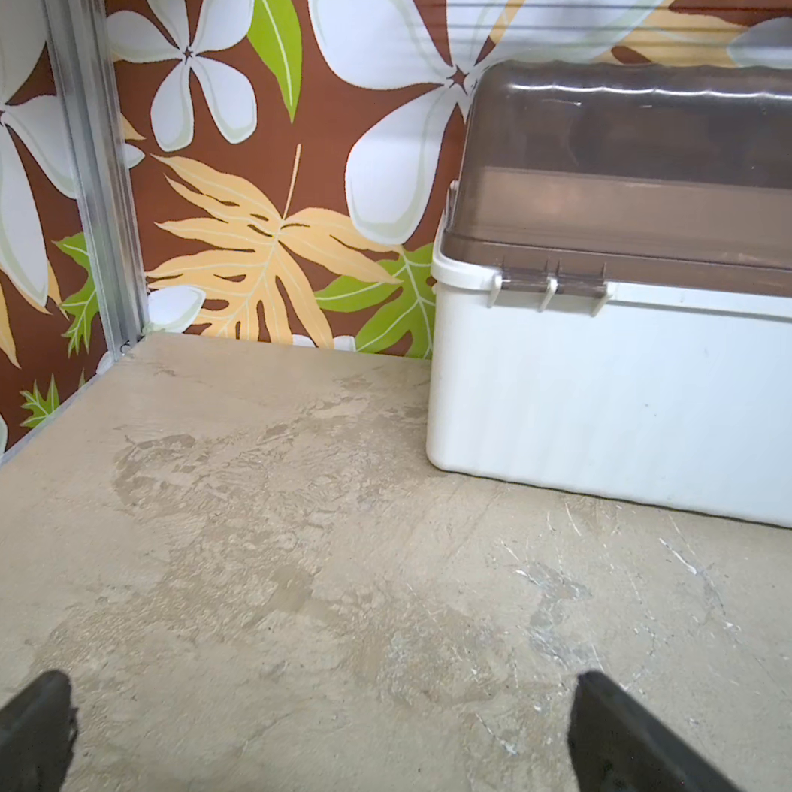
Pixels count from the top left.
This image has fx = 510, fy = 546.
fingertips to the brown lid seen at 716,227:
27.2cm.
